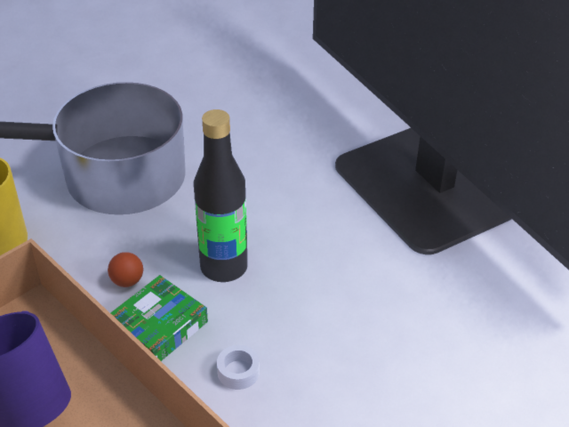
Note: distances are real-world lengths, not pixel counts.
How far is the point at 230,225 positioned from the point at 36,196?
1.070 ft

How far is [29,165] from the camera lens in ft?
4.202

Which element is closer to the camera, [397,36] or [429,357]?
[429,357]

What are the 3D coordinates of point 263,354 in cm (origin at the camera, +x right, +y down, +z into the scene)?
(-2.4, 16.1, 104.3)

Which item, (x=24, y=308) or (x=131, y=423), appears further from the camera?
(x=24, y=308)

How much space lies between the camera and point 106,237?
46.34 inches

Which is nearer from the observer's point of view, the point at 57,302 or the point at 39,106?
the point at 57,302

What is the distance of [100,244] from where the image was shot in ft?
3.835

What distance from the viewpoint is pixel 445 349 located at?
3.445 ft

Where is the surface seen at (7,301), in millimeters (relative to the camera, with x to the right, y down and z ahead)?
(-331, 105, 1089)

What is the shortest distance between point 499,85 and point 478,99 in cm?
4.5

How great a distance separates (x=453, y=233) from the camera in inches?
46.20

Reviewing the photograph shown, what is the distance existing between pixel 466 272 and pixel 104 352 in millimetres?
451

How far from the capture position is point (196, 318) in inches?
41.32

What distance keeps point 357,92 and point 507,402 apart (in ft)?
1.921

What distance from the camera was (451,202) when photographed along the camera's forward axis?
47.89 inches

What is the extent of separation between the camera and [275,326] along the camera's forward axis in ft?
3.520
